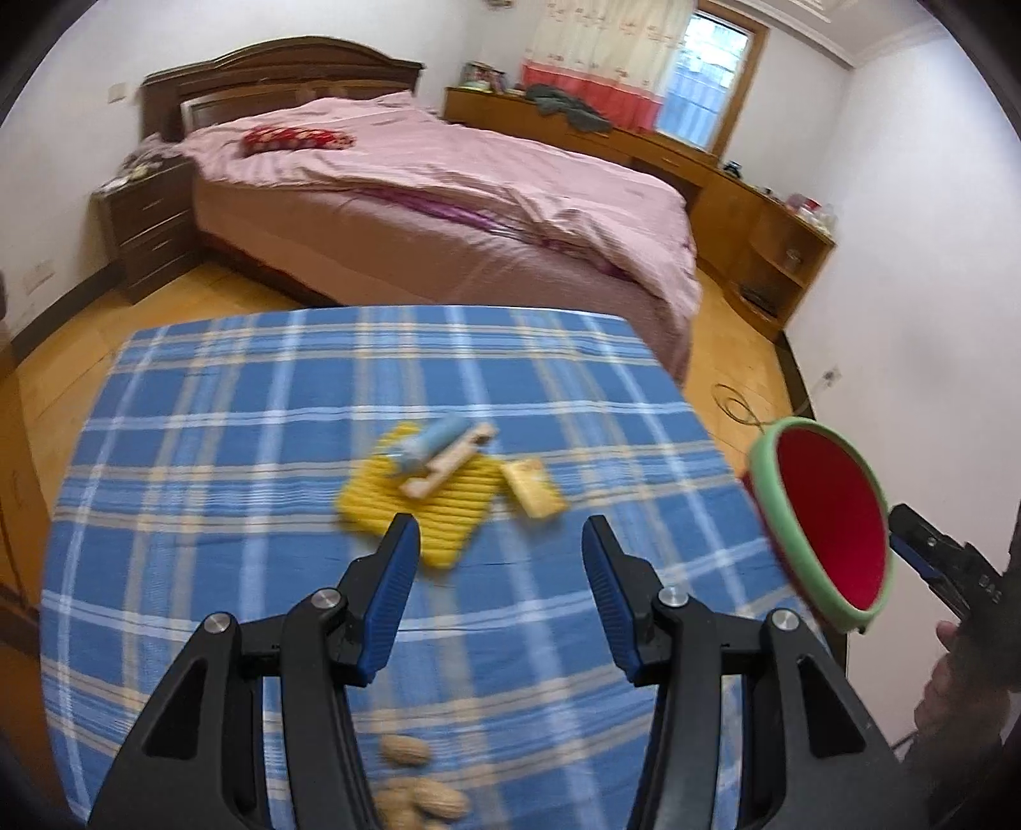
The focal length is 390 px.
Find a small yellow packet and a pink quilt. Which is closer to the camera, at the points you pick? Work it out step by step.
Small yellow packet: at (533, 488), depth ≈ 23.5 cm
Pink quilt: at (597, 205), depth ≈ 80.4 cm
Compare the depths: 23.5 < 80.4
Closer to the camera: small yellow packet
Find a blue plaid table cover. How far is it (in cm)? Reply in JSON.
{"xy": [221, 442], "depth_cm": 21.8}
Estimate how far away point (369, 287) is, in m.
0.989
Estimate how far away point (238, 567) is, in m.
0.170
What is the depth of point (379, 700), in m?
0.147
